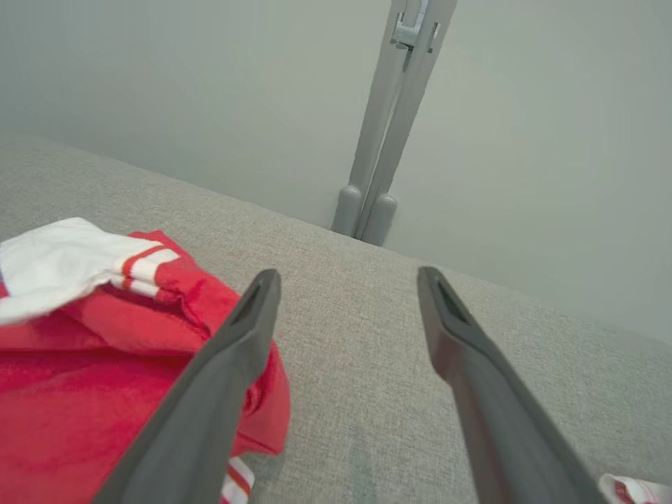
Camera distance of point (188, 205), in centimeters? I'd say 31.2 centimeters.
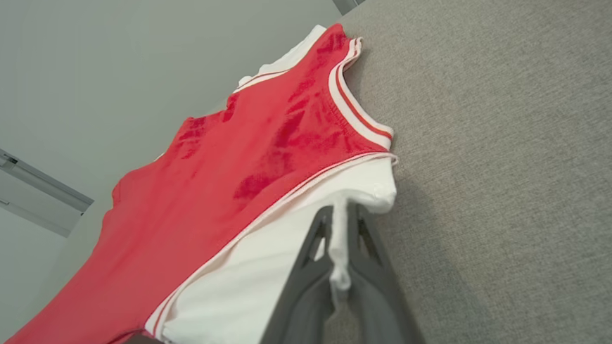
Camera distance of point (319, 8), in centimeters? I'd say 74.0 centimeters.
